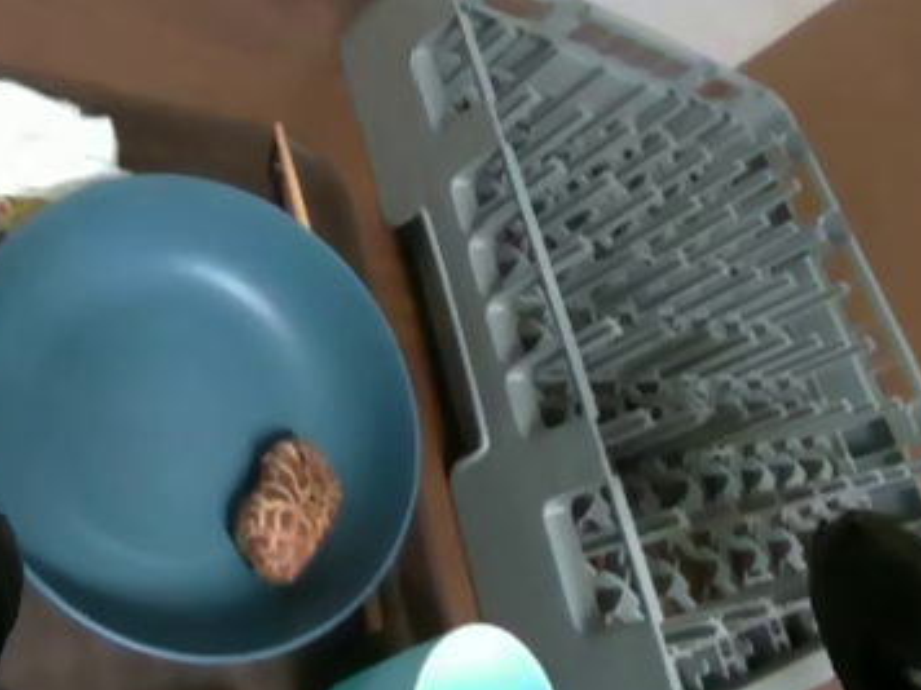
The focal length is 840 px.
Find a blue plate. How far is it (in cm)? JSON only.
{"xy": [177, 337], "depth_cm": 38.8}
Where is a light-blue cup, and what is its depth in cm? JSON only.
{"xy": [472, 678], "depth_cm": 33.8}
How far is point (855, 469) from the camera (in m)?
0.739
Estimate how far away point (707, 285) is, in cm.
63.2
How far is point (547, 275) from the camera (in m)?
0.435
